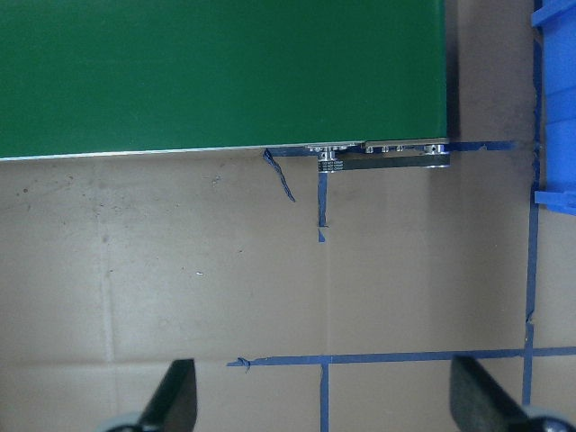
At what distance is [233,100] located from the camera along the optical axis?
38.7 centimetres

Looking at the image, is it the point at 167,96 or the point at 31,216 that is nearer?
the point at 167,96

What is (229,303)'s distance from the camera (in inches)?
18.82

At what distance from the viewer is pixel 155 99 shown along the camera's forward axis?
38.6cm

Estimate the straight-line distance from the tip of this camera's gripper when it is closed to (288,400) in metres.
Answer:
0.366

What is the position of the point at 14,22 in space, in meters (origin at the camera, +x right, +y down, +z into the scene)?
(-0.253, -0.179, 0.381)

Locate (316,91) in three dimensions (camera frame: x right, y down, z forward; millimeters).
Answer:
(24, -115, 387)

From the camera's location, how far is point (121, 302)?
1.565 feet

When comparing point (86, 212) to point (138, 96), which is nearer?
point (138, 96)

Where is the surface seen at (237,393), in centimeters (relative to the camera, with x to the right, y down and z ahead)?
(-6.2, 20.8, 48.9)

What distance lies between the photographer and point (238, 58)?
384mm

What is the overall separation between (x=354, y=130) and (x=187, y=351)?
12.20 inches

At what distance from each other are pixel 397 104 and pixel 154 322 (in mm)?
352

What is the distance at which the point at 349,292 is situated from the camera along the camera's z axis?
1.567 ft

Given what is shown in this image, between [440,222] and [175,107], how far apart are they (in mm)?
306

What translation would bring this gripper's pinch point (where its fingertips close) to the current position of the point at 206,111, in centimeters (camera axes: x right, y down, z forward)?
(-8.9, -15.5, 22.7)

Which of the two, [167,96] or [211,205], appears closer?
[167,96]

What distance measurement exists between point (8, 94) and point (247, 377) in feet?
1.255

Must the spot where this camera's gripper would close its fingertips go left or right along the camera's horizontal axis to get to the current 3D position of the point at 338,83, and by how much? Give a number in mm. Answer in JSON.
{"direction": "right", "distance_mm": 33}

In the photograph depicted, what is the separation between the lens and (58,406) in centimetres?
48.9

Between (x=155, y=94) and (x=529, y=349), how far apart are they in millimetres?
494

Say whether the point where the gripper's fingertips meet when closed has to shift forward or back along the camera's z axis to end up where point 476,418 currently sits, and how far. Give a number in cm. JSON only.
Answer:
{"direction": "back", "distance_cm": 3.6}

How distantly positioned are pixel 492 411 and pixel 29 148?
1.388 feet

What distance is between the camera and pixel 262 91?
38.7 centimetres

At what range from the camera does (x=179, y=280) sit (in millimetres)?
475
